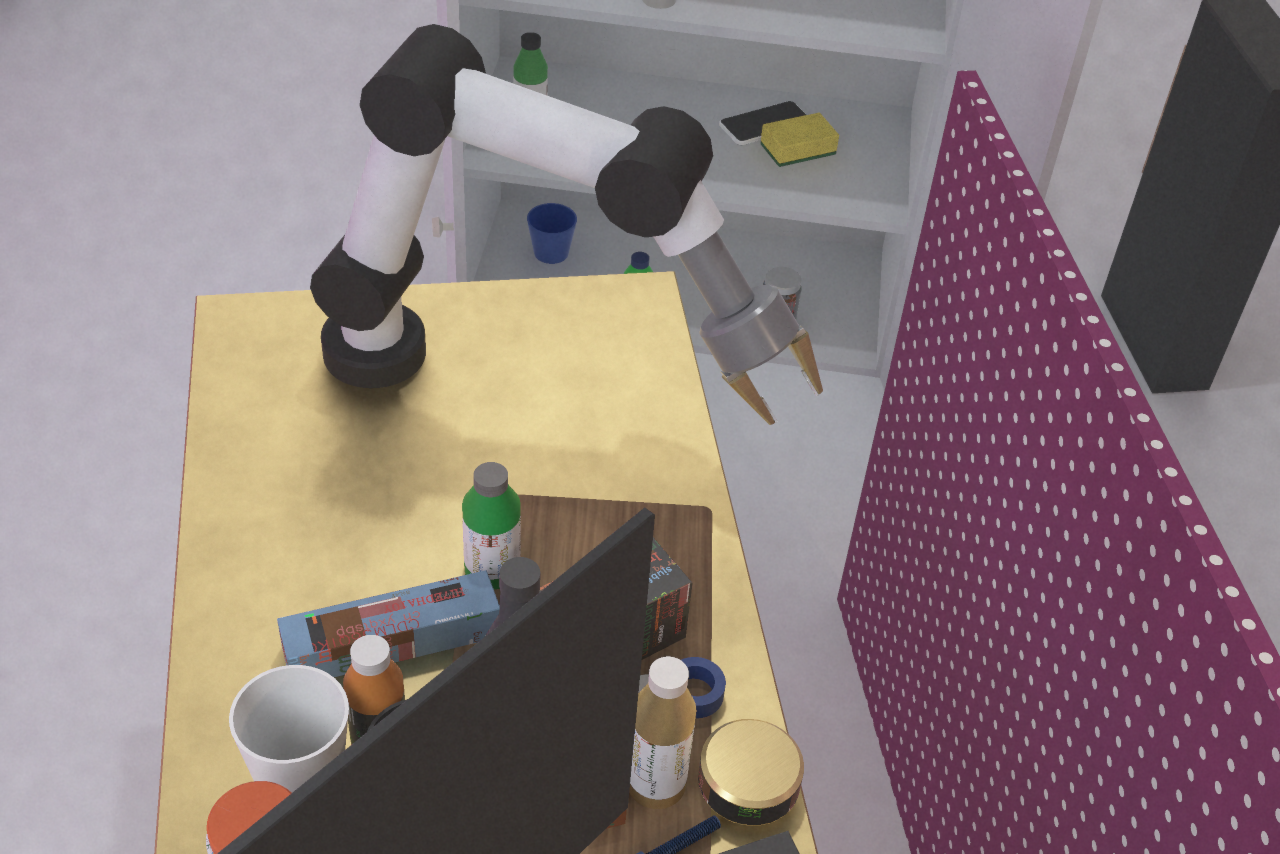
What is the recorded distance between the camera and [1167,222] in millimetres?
2539

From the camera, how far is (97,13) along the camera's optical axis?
3265mm

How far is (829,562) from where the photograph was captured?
92.16 inches

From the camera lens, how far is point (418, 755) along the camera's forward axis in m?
0.841

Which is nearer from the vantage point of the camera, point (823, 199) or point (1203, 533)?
point (1203, 533)

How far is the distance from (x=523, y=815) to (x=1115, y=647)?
0.614 meters

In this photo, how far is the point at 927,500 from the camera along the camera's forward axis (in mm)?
1855

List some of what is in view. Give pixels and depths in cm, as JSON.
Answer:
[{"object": "bottle", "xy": [490, 522], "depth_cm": 139.4}, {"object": "bolt", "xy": [687, 837], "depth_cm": 127.4}]

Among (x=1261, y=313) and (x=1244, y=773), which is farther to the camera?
(x=1261, y=313)

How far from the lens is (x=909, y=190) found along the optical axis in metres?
2.457

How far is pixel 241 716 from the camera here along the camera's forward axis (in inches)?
48.75

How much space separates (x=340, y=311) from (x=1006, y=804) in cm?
85.0

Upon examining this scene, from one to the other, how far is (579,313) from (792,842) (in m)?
0.691

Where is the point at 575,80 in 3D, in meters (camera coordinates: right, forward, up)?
(-0.106, 2.629, 0.571)

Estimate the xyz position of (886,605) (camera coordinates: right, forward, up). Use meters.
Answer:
(0.316, 2.048, -0.229)

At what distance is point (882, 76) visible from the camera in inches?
102.15

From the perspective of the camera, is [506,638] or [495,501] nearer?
[506,638]

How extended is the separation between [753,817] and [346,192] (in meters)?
1.876
